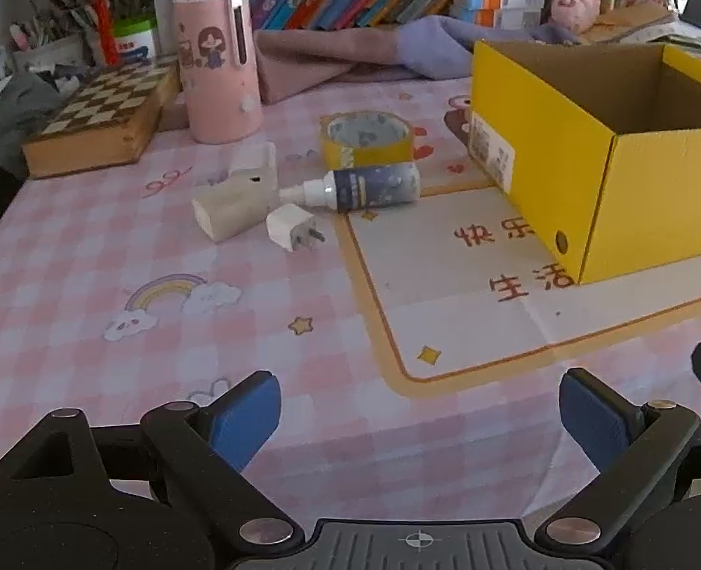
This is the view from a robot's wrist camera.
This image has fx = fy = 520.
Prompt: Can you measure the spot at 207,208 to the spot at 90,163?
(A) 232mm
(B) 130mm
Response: A

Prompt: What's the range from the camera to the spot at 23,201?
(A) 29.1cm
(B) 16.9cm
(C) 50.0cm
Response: C

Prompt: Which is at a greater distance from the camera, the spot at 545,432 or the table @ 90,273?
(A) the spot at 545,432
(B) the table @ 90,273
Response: B

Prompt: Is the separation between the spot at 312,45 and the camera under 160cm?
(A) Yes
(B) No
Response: A

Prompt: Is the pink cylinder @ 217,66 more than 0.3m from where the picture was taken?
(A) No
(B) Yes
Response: B

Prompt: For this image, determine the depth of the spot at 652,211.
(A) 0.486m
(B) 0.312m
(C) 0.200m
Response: B

